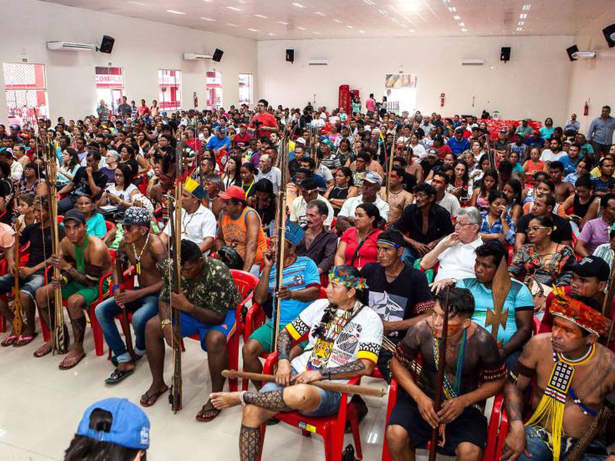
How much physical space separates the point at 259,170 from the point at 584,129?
12.7 meters

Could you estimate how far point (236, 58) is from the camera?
76.2 feet

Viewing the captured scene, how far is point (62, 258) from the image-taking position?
3.84m

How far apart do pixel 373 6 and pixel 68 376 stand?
41.9 ft

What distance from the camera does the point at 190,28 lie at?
19.6 metres

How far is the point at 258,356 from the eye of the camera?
3143 millimetres

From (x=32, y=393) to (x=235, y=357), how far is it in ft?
4.23

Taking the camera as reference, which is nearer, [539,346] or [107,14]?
[539,346]

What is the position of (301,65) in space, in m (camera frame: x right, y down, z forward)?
(-0.30, -7.37, 24.56)

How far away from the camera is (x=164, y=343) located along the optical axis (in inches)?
137

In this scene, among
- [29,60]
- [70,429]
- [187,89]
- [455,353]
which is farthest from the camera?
[187,89]

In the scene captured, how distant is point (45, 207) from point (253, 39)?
21.9m

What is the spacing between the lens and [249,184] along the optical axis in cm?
600

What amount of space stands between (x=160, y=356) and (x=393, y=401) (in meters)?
1.49

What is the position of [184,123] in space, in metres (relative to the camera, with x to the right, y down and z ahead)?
(-2.65, -2.32, 11.70)

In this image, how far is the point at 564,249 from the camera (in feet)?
12.4

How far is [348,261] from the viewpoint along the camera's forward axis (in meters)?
3.97

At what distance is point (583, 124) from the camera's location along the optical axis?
54.0 feet

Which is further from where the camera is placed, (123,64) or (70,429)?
(123,64)

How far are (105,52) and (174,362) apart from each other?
15.0 metres

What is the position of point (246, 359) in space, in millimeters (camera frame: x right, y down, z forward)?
(-349, 736, 3113)

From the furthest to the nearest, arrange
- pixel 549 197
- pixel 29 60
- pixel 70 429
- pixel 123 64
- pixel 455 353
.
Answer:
pixel 123 64 → pixel 29 60 → pixel 549 197 → pixel 70 429 → pixel 455 353
